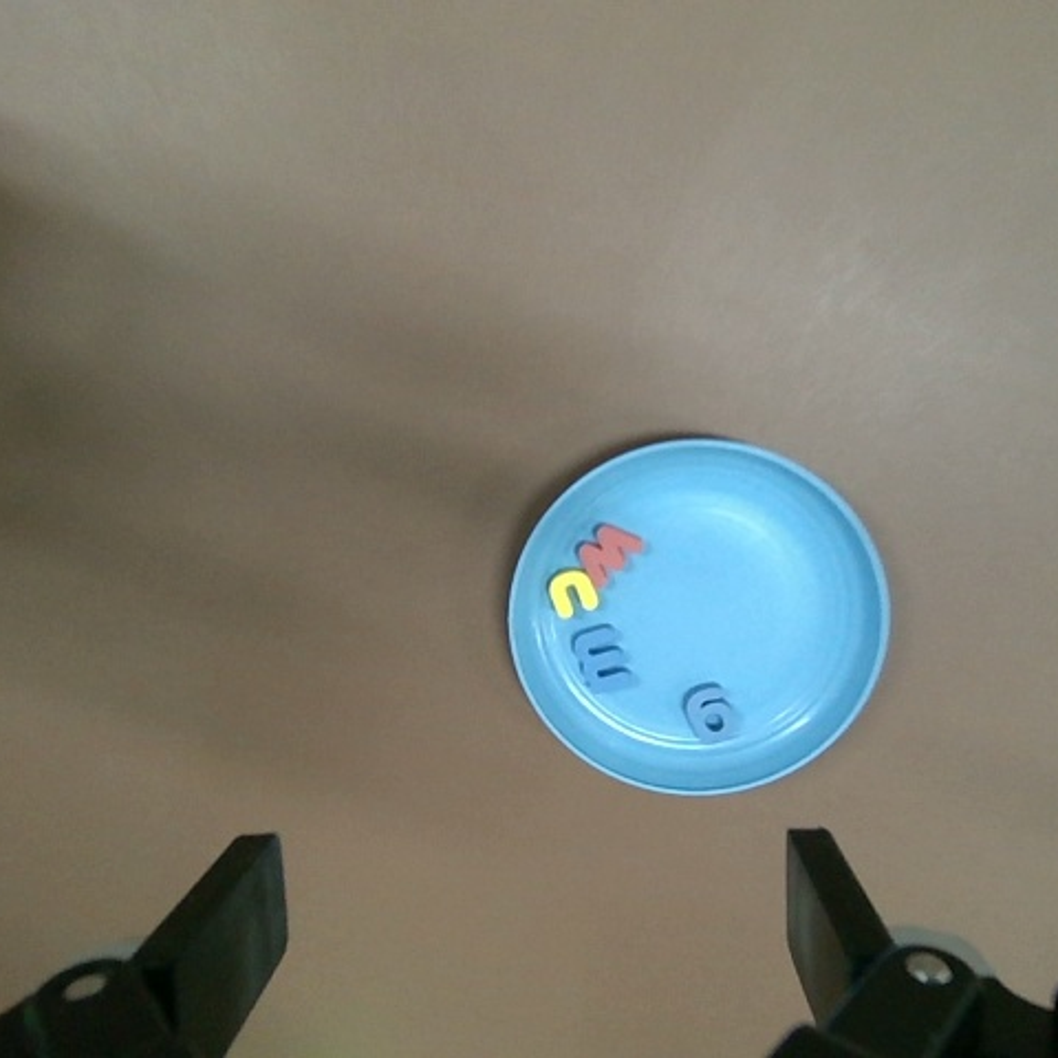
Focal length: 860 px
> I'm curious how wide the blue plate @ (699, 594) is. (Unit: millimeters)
196 mm.
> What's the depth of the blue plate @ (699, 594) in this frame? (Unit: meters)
0.461 m.
